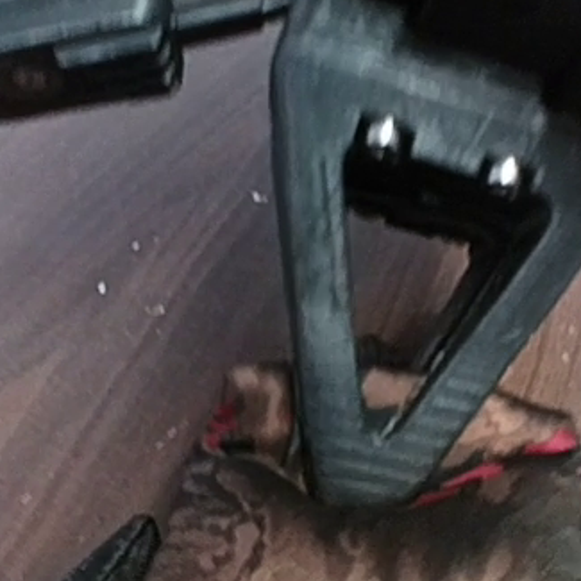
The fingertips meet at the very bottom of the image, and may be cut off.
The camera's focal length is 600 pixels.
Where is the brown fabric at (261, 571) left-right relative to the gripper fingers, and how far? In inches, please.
0.5 inches to the left
